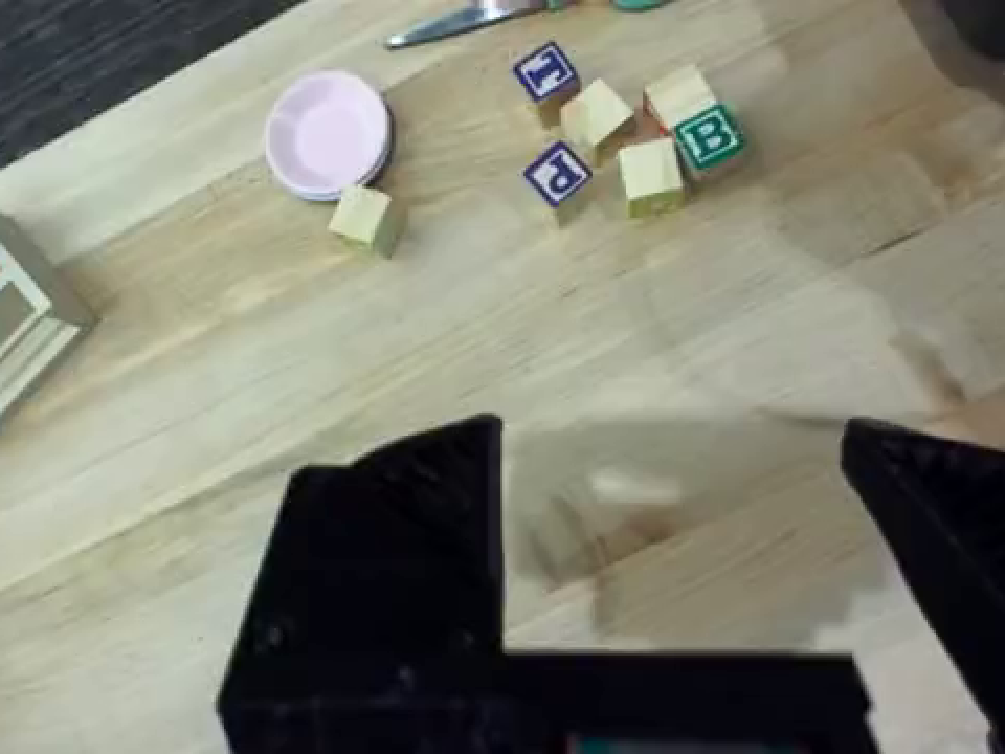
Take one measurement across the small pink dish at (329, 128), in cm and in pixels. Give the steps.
True size ~ 8.0 cm
Edges: (271, 163), (383, 101)
Size in the image = sqrt((383 - 271)**2 + (163 - 101)**2) = 128 px
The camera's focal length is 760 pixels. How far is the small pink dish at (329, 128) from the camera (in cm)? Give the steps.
Depth = focal length * true size / size in the image = 760 * 8.0 / 128 = 47.5 cm
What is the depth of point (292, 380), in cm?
46.3
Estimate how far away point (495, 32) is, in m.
0.478
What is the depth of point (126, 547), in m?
0.463
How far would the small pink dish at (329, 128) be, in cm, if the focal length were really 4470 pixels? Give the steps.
Depth = focal length * true size / size in the image = 4470 * 8.0 / 128 = 279.4 cm
